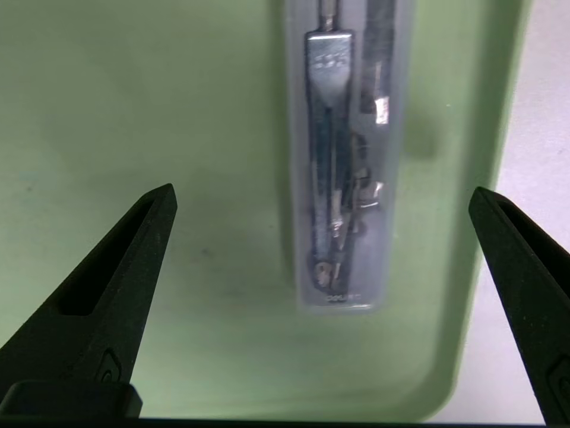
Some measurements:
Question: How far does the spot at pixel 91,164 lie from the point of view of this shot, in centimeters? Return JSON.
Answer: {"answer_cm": 13.9}

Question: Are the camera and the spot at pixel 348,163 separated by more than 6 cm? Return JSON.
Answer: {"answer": true}

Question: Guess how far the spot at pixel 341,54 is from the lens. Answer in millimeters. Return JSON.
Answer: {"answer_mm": 114}

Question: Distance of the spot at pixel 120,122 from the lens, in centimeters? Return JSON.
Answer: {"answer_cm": 13.3}

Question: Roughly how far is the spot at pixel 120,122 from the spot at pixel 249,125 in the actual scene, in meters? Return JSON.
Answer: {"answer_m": 0.044}

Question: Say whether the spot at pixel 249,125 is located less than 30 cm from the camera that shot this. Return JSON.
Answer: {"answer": true}

